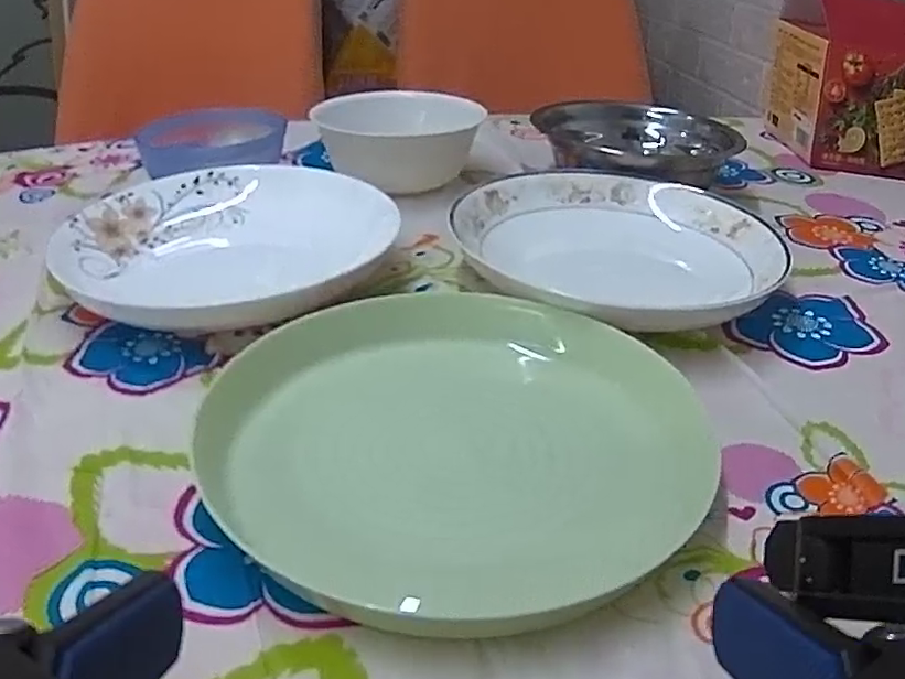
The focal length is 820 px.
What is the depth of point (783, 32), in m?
0.650
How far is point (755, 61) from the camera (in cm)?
105.7
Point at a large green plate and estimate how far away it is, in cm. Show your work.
Position in the image: (452, 466)
Edges: (193, 465), (718, 465)
Span in the image = 718 − 193 = 525 px
Actual span ≈ 17.4 cm
Distance from the camera = focal length × actual span / span in the image = 820 × 17.4 / 525 = 27.2 cm
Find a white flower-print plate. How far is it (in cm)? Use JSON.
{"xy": [629, 252], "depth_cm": 44.3}
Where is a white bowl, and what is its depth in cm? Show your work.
Position in the image: (409, 143)
Edges: (324, 142), (472, 142)
Span in the image = 472 − 324 = 148 px
Actual span ≈ 9.0 cm
Distance from the camera = focal length × actual span / span in the image = 820 × 9.0 / 148 = 49.9 cm
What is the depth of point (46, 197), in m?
0.507
